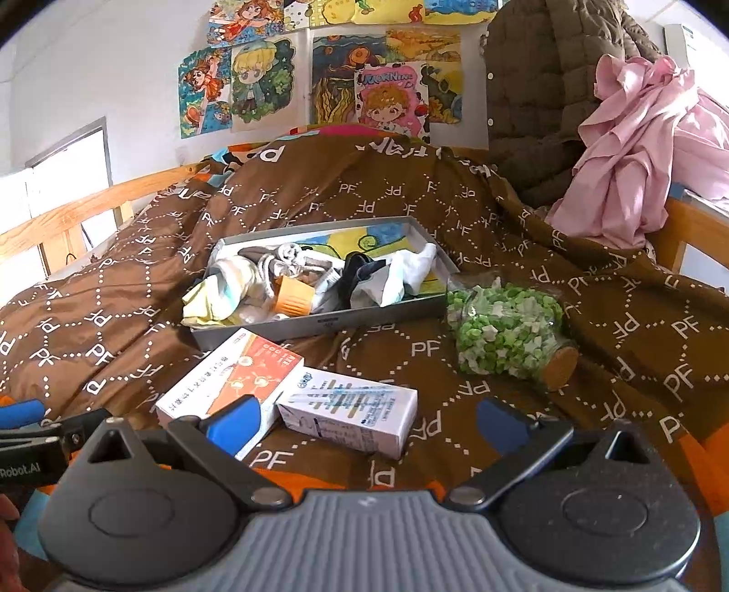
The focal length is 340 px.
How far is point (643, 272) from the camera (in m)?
0.286
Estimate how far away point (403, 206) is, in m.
0.633
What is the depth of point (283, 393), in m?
0.288
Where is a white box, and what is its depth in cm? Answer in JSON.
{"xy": [351, 410], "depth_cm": 27.0}
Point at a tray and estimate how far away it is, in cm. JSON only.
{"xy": [319, 326], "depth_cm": 39.1}
